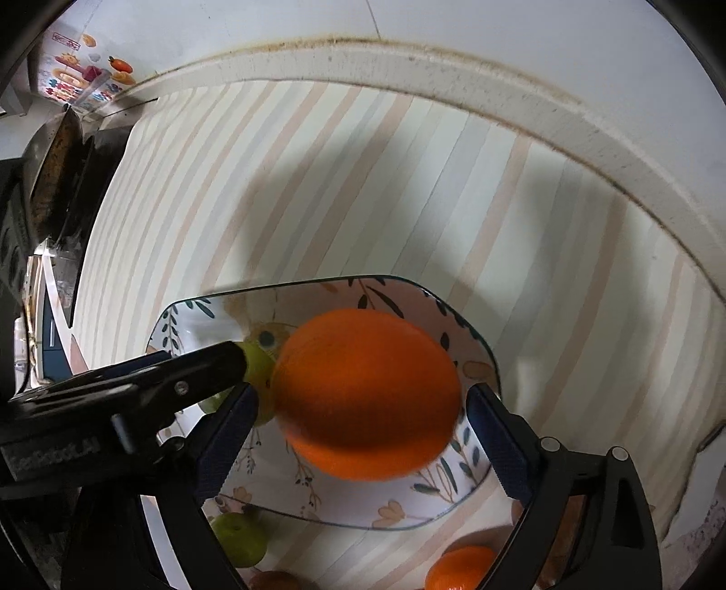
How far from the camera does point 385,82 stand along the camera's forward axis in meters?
0.17

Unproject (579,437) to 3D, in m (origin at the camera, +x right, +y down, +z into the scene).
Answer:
(0.150, 0.089, 0.134)

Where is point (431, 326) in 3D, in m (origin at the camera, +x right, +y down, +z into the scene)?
(0.037, 0.010, 0.145)

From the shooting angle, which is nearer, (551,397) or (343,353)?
(343,353)

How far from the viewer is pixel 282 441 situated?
0.18 metres

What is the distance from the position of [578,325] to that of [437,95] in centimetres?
19.3

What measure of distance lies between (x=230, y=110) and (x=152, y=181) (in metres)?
0.14

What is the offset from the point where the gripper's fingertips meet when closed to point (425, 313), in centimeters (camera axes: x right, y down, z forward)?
(3.2, -3.4, 1.4)

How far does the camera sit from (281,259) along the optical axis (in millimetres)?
194

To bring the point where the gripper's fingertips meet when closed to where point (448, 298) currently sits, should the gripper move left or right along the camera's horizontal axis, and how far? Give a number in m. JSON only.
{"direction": "right", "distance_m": 0.052}

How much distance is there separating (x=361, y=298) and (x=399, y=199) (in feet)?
0.24

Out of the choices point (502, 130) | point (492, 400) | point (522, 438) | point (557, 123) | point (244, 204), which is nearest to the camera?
point (522, 438)

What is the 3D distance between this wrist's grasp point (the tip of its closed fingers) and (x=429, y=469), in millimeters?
78

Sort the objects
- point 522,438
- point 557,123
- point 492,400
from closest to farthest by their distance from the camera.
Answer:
point 522,438, point 492,400, point 557,123

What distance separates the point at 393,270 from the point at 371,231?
0.099 feet

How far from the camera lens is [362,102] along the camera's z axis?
18.4 cm

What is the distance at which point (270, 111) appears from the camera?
0.21 m

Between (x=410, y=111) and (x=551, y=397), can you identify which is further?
(x=410, y=111)

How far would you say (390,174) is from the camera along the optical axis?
0.577 ft

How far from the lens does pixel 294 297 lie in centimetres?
16.3

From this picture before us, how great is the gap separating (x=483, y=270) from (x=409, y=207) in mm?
61

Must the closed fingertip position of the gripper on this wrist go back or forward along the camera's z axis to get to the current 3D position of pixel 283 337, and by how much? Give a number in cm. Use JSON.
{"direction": "forward", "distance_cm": 5.2}

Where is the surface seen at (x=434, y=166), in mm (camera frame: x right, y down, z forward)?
(50, -96, 168)

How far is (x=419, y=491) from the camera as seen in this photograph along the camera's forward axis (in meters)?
0.15

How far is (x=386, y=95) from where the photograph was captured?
0.584ft

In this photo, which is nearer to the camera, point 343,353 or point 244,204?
point 343,353
